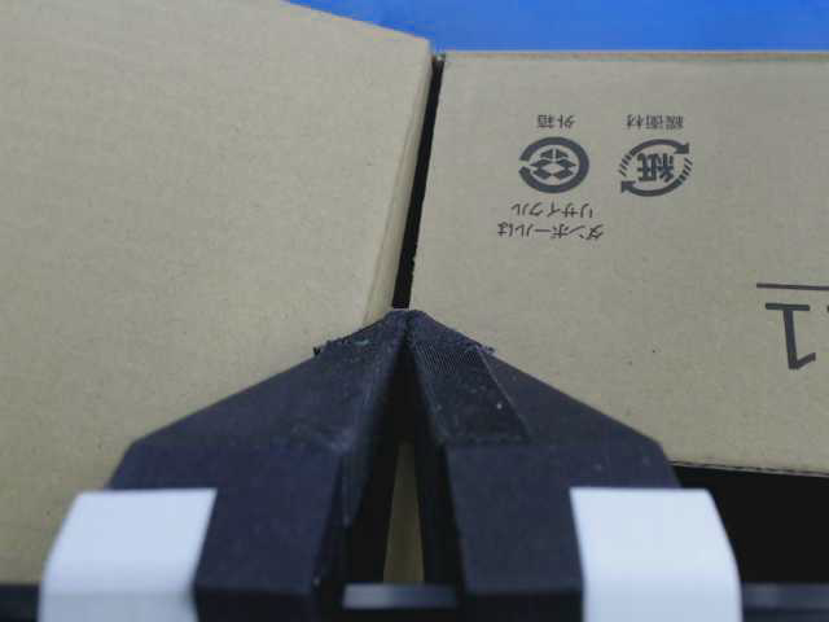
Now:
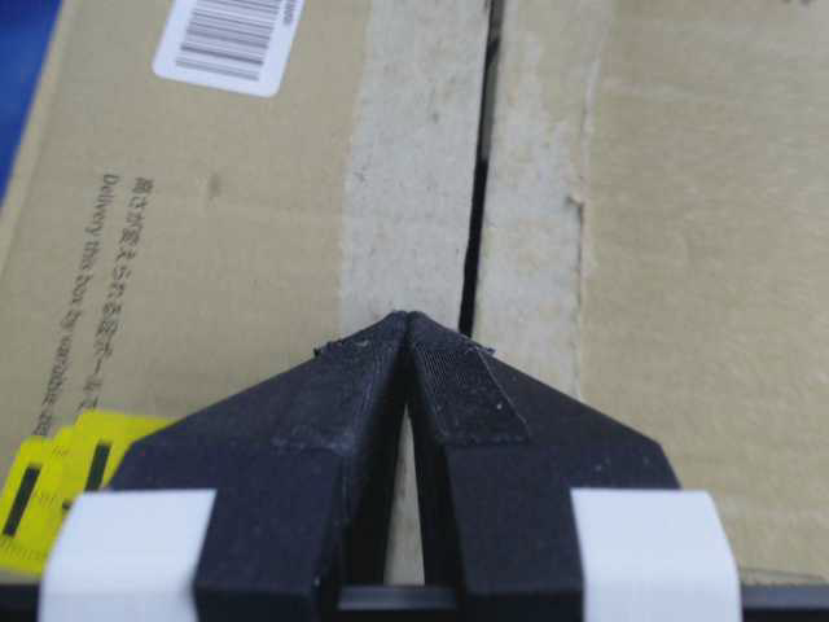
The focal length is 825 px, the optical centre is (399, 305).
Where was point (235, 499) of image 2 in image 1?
on the gripper
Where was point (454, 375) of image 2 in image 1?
on the gripper
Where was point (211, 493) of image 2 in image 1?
on the gripper
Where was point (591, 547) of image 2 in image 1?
on the gripper
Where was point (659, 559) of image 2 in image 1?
on the gripper
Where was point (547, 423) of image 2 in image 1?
on the gripper
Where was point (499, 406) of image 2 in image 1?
on the gripper
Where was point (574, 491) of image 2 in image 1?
on the gripper
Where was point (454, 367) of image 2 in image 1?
on the gripper
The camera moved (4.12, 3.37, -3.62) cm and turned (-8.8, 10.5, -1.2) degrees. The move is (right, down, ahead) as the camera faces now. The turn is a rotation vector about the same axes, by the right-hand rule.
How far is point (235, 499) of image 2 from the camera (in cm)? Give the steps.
In image 1: it moves with the camera, so can't triangulate
Depth ≈ 7.1 cm
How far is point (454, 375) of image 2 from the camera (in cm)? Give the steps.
In image 1: it moves with the camera, so can't triangulate
Depth ≈ 11.0 cm
